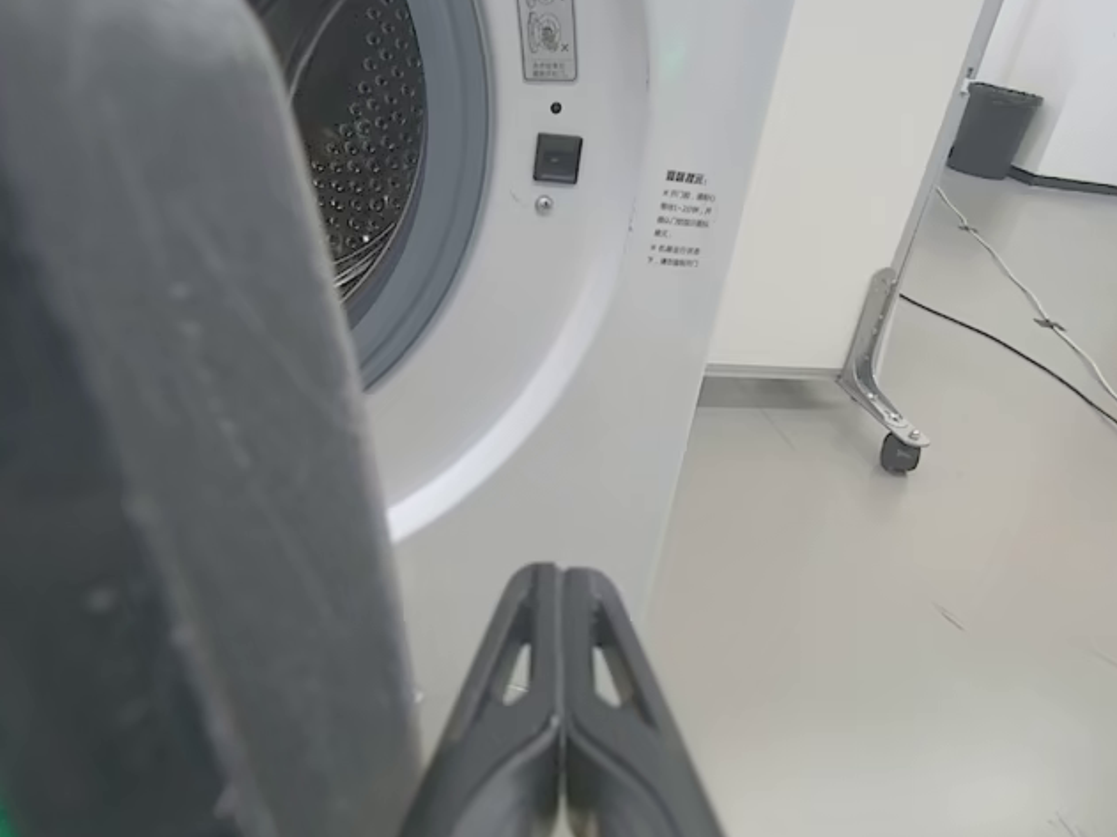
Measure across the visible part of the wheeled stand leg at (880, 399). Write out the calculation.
Physical size ≈ 24.8 cm
Edge pixels: (863, 305), (894, 473)
Size in pixels = √((894 − 863)² + (473 − 305)²) = 171 px
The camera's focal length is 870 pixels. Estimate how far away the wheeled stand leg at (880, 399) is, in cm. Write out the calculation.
Depth = focal length × physical size ÷ size in pixels = 870 × 24.8 ÷ 171 = 126.2 cm
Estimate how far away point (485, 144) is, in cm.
38.4
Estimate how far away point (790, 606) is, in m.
0.927
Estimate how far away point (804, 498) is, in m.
1.118
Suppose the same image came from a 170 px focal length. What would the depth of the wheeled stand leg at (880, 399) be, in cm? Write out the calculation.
Depth = focal length × physical size ÷ size in pixels = 170 × 24.8 ÷ 171 = 24.7 cm
